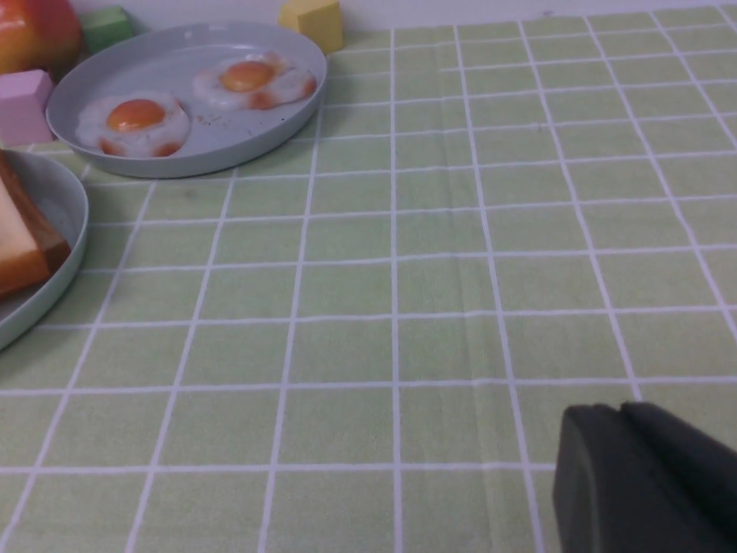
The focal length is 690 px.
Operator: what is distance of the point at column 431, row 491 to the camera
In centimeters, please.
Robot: About 26.2 cm
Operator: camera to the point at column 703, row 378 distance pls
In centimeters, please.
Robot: About 29.3 cm
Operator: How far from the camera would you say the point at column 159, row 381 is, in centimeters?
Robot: About 30.9 cm
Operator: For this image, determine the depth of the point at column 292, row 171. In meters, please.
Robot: About 0.426 m
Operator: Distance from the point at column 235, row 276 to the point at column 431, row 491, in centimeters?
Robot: About 15.6 cm
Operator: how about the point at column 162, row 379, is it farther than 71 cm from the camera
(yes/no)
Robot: No
